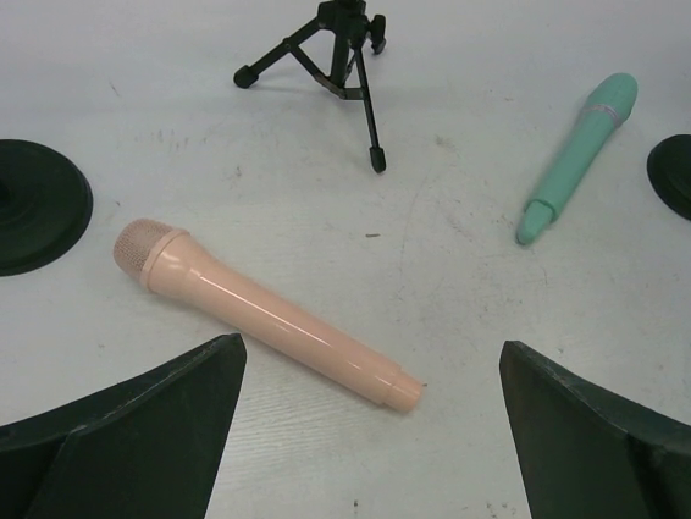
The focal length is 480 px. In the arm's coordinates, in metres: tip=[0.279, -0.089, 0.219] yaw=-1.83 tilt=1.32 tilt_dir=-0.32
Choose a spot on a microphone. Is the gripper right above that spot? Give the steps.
Microphone: pixel (159, 254)
Spot straight below the gripper: (318, 439)
Gap right in the picture ≈ -0.117 m
Gap up in the picture ≈ 0.108 m
Picture right, in the arm's axes = (cos(yaw), sin(yaw)) = (cos(-1.83), sin(-1.83)) = (-0.256, -0.967)
Picture up, in the arm's axes = (-sin(yaw), cos(yaw)) = (0.967, -0.256)
Move = gap right × picture right + gap up × picture up = -0.117 × (-0.256, -0.967) + 0.108 × (0.967, -0.256) = (0.134, 0.085) m
Goal = tip + move = (0.279, -0.089) + (0.134, 0.085) = (0.413, -0.004) m
Distance to move = √(0.134² + 0.085²) = 0.159 m
Lined up (within 0.02 m)? 0.159 ≥ 0.02, so no
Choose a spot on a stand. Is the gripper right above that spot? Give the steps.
Stand: pixel (341, 16)
Spot straight below the gripper: (318, 439)
Gap right in the picture ≈ -0.011 m (as if seen from straight overhead; perspective puts the point's pixel right of the landing spot)
Gap up in the picture ≈ 0.298 m
Picture right, in the arm's axes = (cos(yaw), sin(yaw)) = (cos(-1.83), sin(-1.83)) = (-0.256, -0.967)
Picture up, in the arm's axes = (-sin(yaw), cos(yaw)) = (0.967, -0.256)
Move = gap right × picture right + gap up × picture up = -0.011 × (-0.256, -0.967) + 0.298 × (0.967, -0.256) = (0.291, -0.066) m
Goal = tip + move = (0.279, -0.089) + (0.291, -0.066) = (0.570, -0.155) m
Distance to move = √(0.291² + (-0.066)²) = 0.298 m
Lined up (within 0.02 m)? 0.298 ≥ 0.02, so no
